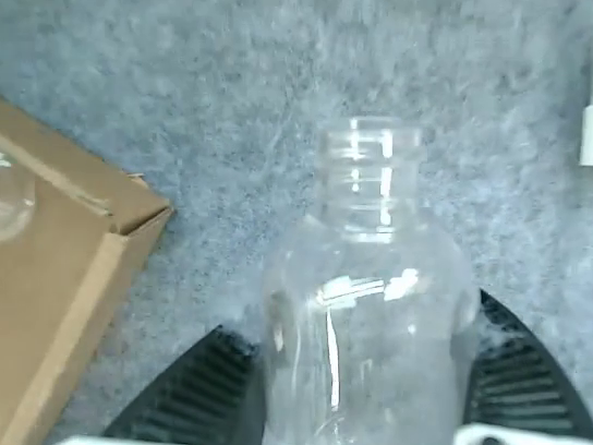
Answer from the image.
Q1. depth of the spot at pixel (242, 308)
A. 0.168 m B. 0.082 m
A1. A.

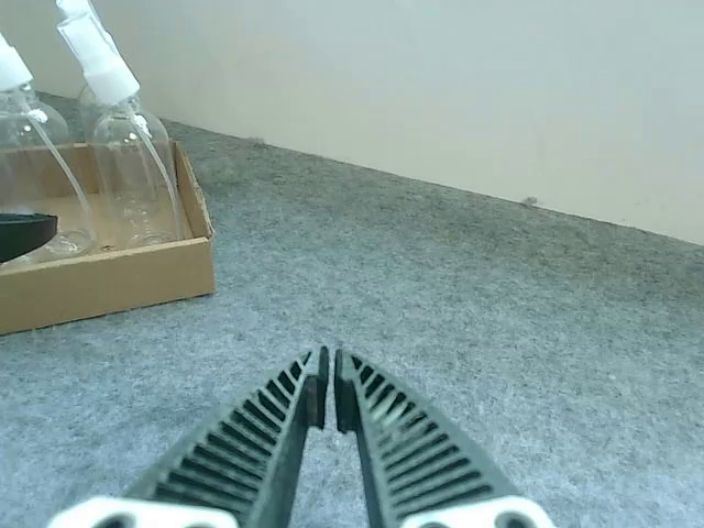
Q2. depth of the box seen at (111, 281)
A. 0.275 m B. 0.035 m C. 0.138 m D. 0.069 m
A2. A.

